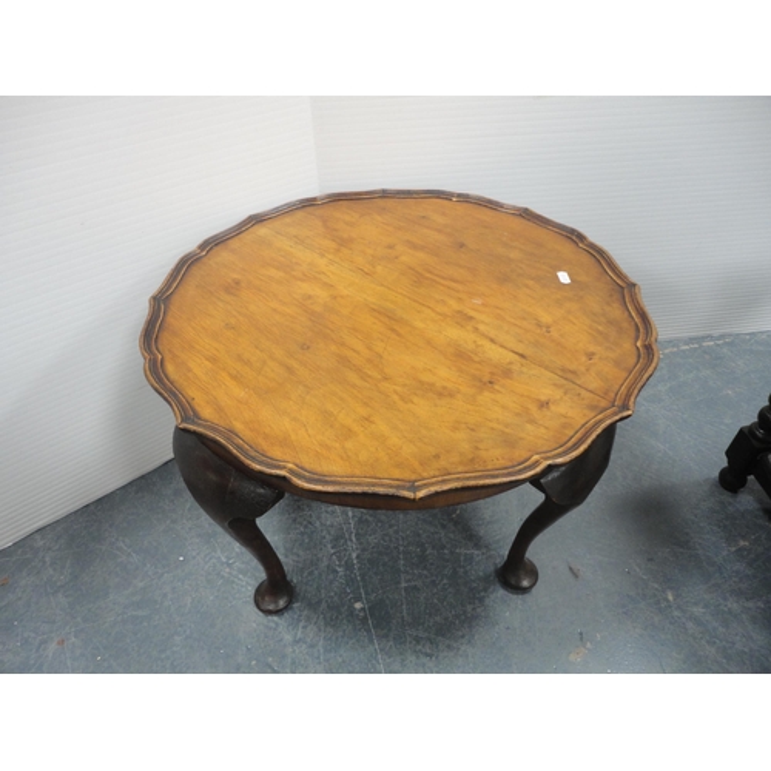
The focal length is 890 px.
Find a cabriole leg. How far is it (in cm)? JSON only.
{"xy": [235, 511], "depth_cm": 109.0}
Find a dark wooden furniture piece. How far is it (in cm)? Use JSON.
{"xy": [395, 361], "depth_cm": 110.1}
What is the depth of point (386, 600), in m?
1.33
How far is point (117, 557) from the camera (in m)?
1.39
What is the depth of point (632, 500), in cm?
146.9
